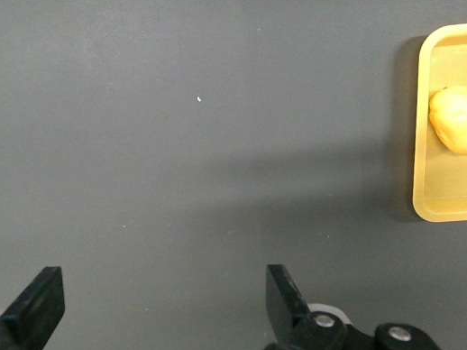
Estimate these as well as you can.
<question>Shift needed to aim at the potato, excluding any forward motion? Round it.</question>
<answer>34 centimetres to the right, 8 centimetres up.</answer>
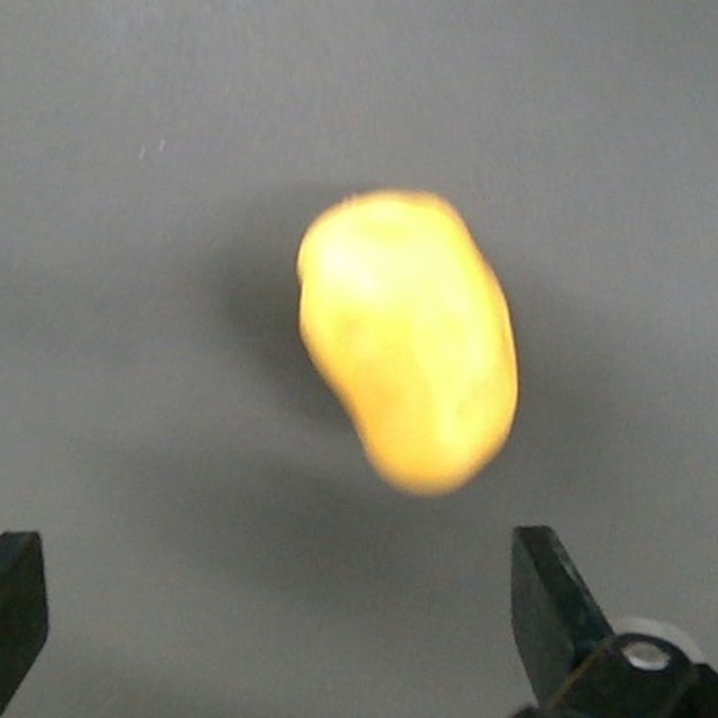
<question>Shift needed to aim at the potato, excluding any forward motion? Round it.</question>
<answer>3 centimetres to the right, 4 centimetres up.</answer>
